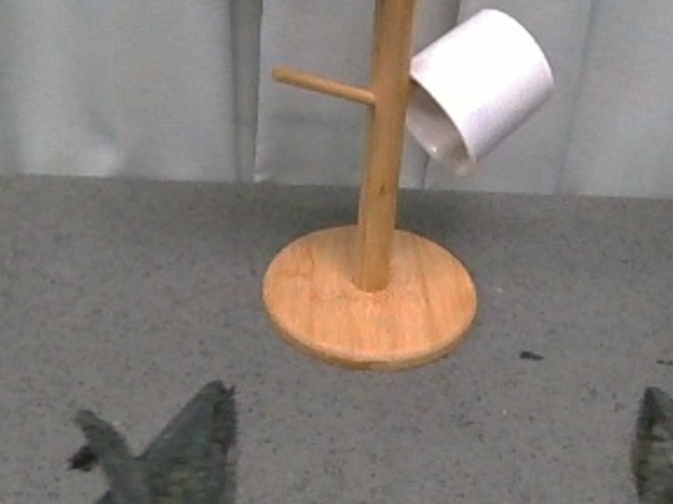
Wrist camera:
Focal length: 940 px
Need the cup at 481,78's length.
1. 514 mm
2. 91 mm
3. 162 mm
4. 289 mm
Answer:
2. 91 mm
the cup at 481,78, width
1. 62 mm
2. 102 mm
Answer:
1. 62 mm
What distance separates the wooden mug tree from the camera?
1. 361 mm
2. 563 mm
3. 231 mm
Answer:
2. 563 mm
